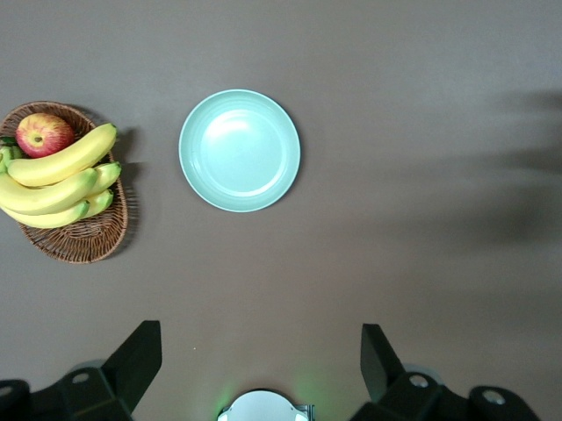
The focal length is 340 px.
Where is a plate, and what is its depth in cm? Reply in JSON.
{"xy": [239, 138], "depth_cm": 56.6}
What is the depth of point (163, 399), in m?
0.711
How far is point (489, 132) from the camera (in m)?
0.554
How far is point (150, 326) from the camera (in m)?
0.141
